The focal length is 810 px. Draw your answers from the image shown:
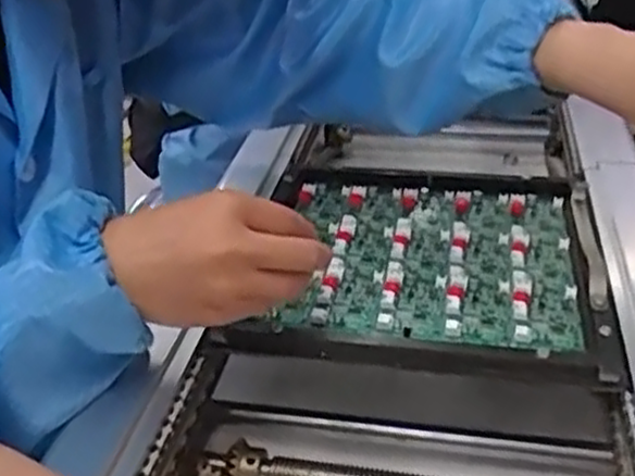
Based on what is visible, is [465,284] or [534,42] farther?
[465,284]

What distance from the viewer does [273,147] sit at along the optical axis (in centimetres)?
59.8

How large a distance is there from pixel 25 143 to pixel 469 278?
27.6cm

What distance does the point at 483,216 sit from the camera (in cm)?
53.0

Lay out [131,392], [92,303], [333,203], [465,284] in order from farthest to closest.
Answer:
[333,203] → [465,284] → [131,392] → [92,303]

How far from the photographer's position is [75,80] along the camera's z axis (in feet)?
1.608

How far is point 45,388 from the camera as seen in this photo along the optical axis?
0.371 metres

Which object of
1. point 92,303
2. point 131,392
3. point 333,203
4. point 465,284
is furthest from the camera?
point 333,203

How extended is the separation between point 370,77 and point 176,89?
0.169 m

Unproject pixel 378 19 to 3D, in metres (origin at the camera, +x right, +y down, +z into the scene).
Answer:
(0.034, -0.121, 0.447)

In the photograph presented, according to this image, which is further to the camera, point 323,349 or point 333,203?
point 333,203

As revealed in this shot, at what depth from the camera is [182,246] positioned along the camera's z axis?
380 mm

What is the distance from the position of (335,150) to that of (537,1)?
42.7 cm

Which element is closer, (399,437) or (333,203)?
(399,437)

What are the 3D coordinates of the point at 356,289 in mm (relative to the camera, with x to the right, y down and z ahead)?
(23, 31, 479)

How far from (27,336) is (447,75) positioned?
25.4 centimetres

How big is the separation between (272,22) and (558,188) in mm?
218

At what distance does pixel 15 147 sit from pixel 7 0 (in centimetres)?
8.3

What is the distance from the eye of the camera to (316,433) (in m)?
0.497

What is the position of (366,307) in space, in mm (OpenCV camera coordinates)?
(29, 40, 467)

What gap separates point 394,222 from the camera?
0.528 metres

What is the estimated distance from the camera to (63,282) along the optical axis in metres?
0.352

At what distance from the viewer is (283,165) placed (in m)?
0.599
